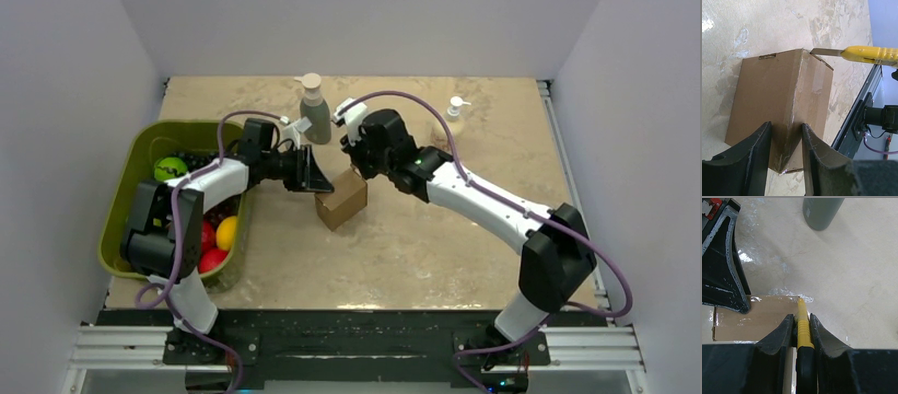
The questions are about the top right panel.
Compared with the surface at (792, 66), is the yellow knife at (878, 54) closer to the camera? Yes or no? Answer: yes
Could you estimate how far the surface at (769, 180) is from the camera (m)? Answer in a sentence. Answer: From the lens, the surface at (769, 180) is about 0.258m away.
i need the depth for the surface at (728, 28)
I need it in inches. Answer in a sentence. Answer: The surface at (728, 28) is at a depth of 7.4in.
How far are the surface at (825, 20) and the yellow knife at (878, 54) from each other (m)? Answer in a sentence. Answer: As the crow flies, the surface at (825, 20) to the yellow knife at (878, 54) is 0.280m.
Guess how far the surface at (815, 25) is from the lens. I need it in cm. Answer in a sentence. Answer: The camera sees the surface at (815, 25) at a depth of 32.8cm.
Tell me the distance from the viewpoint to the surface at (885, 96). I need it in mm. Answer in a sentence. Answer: The surface at (885, 96) sits 837mm from the camera.
